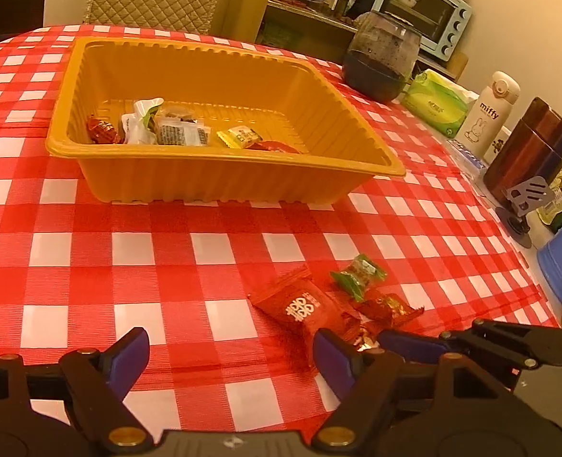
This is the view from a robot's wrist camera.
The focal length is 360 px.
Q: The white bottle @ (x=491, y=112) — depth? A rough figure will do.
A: 21 in
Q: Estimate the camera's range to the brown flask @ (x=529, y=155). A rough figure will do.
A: 19 in
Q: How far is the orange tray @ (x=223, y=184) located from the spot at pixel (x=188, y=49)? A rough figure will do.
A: 7 in
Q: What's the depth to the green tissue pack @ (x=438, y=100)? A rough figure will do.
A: 26 in
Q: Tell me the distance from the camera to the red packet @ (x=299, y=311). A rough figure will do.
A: 8 in
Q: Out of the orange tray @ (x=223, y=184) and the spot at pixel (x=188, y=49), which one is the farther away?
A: the spot at pixel (x=188, y=49)
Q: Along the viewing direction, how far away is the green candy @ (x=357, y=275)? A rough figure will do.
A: 10 in
